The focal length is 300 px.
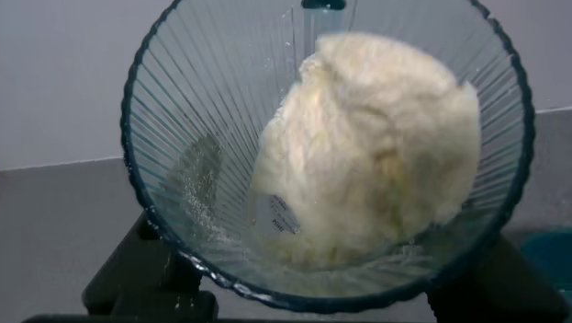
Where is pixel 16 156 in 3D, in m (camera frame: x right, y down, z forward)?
(-0.801, -0.014, 0.854)

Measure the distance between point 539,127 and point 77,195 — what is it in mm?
908

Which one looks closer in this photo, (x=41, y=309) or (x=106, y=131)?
(x=41, y=309)

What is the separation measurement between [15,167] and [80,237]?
543 mm

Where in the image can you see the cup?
(194, 135)

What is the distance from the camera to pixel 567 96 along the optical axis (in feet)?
1.322

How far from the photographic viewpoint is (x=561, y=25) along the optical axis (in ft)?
1.126

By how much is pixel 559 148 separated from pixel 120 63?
707mm

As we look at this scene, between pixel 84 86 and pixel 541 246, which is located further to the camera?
pixel 84 86

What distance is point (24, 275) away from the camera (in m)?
0.575

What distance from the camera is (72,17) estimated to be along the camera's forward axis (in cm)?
49.8

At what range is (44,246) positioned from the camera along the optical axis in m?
0.614

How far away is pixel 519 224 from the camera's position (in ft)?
1.155

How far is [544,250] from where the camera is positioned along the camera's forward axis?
27.0 centimetres

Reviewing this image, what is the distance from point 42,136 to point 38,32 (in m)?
0.329

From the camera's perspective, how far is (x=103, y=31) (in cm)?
50.8

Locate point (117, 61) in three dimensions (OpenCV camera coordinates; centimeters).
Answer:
(-31.6, -18.8, 54.7)
